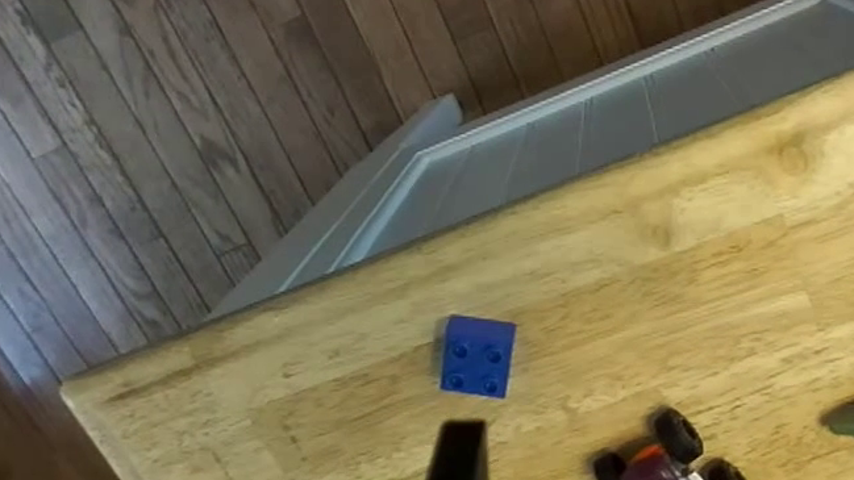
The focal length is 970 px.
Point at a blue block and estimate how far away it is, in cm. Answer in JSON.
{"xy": [477, 336], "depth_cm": 44.0}
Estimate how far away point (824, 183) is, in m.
0.43
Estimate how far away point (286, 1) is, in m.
1.28
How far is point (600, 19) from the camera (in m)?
1.26
